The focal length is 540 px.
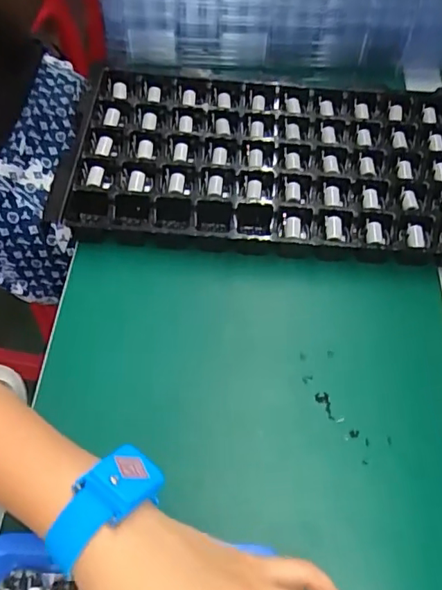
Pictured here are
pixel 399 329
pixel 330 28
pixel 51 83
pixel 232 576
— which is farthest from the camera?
pixel 51 83

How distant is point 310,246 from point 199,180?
11.1cm

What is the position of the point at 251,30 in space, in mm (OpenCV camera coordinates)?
(29, -250, 524)

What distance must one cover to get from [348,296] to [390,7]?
298mm

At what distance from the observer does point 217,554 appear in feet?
0.818

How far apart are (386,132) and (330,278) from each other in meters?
0.163

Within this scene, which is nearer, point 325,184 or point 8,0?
point 325,184

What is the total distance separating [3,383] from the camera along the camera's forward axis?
29.8cm

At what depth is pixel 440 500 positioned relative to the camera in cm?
33.4

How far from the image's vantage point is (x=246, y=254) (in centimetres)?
43.3

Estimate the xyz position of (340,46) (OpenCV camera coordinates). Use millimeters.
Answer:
(121, -248, 549)

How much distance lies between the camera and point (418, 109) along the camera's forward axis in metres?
0.505

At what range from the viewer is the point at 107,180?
0.465 m

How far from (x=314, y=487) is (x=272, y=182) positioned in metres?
0.248

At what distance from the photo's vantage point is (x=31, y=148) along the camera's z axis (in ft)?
2.265

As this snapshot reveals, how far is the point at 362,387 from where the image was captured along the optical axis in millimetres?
377

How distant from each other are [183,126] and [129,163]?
7.6 centimetres

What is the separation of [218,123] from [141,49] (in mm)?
116

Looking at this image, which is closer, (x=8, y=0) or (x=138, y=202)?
(x=138, y=202)

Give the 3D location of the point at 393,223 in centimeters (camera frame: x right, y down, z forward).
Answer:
(14.0, -5.8, 43.3)

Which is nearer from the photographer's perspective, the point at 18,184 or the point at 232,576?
the point at 232,576

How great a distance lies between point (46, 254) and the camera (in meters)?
0.690

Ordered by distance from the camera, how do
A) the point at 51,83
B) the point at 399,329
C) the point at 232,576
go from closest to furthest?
the point at 232,576, the point at 399,329, the point at 51,83
